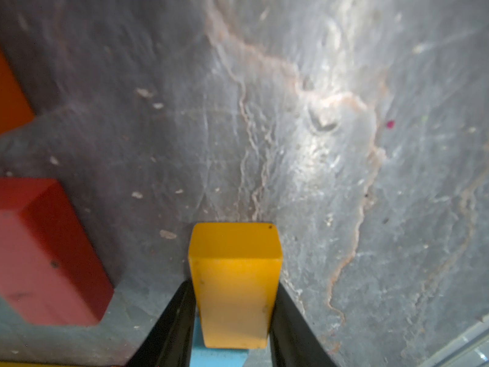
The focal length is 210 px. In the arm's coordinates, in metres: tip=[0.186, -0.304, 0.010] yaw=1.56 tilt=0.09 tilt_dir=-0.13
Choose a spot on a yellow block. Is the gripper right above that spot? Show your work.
Yellow block: pixel (234, 253)
Where the gripper would land: (230, 294)
Gap right in the image ≈ 0.002 m
Gap up in the image ≈ 0.039 m
Image right, in the arm's axes = (cos(yaw), sin(yaw)) = (cos(1.56), sin(1.56)) = (0.011, 1.000)
Image up, in the arm's axes = (-sin(yaw), cos(yaw)) = (-1.000, 0.011)
Move = gap right × image right + gap up × image up = 0.002 × (0.011, 1.000) + 0.039 × (-1.000, 0.011) = (-0.039, 0.002) m
Goal = tip + move = (0.186, -0.304) + (-0.039, 0.002) = (0.147, -0.302) m
Length of the move = √((-0.039)² + 0.002²) = 0.039 m
Lined up (within 0.02 m)? 0.039 ≥ 0.02, so no
